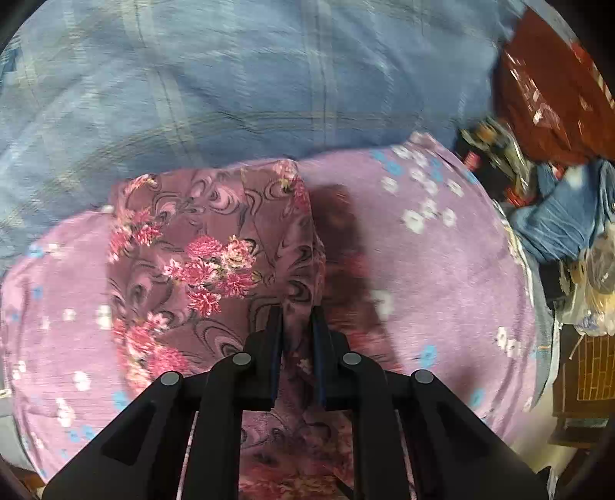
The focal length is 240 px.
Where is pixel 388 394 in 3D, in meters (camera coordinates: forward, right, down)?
(0.058, 0.026, 0.041)

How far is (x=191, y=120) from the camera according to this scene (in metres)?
0.200

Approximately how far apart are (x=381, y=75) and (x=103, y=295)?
0.403 metres

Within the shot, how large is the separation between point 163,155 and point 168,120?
0.151ft

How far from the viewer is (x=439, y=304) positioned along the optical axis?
0.207 m

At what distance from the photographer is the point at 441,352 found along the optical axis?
192 mm

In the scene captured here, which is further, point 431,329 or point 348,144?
point 348,144

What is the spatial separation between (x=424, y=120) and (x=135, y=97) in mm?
365

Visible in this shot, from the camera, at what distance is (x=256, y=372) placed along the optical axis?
0.074 meters

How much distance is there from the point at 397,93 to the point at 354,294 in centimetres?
24.7

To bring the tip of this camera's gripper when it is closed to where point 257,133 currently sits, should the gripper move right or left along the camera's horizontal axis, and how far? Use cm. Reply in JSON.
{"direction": "left", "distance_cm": 4.9}

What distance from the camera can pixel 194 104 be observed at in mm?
186

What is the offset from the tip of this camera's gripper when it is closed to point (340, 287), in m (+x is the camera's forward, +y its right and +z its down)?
(0.077, 0.035, -0.006)

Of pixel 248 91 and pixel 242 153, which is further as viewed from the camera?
pixel 242 153

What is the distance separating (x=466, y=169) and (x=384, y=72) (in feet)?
0.587

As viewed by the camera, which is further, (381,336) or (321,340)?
(381,336)

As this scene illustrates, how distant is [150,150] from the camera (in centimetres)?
20.8

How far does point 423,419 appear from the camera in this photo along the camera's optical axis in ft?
0.162

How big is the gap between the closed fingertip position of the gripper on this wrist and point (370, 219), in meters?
0.147

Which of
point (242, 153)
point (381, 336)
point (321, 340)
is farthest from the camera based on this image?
point (242, 153)

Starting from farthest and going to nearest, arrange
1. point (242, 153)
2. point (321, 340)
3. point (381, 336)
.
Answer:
point (242, 153)
point (381, 336)
point (321, 340)

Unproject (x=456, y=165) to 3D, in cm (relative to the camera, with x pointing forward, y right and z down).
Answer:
(26.7, 22.1, -12.7)

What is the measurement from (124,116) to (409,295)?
34.7 cm

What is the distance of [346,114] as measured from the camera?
24.2 cm

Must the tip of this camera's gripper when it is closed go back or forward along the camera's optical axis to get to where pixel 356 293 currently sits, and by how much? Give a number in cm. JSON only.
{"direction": "forward", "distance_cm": 7.6}

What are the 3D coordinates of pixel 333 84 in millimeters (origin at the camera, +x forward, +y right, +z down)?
(207, 36, -185)

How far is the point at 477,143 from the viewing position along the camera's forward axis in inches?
10.52
